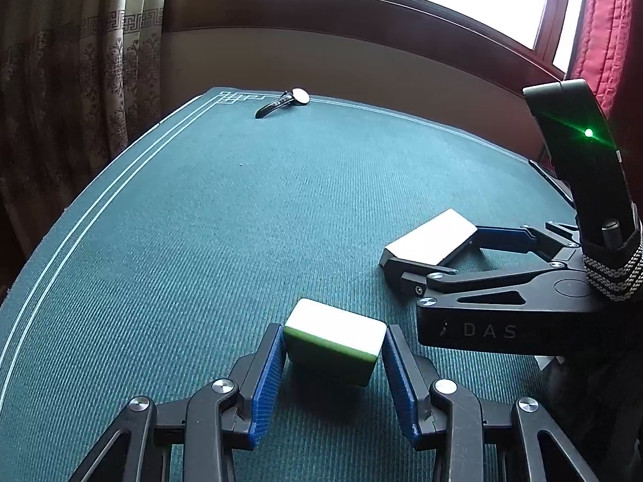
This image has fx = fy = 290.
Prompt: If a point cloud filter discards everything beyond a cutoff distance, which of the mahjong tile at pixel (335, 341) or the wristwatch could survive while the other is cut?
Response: The mahjong tile.

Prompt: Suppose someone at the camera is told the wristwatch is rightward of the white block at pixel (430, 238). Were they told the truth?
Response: No.

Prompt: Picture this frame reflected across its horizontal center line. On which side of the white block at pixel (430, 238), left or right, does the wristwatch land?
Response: Left.

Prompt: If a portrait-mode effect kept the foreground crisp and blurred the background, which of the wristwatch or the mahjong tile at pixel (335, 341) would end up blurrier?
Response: The wristwatch.

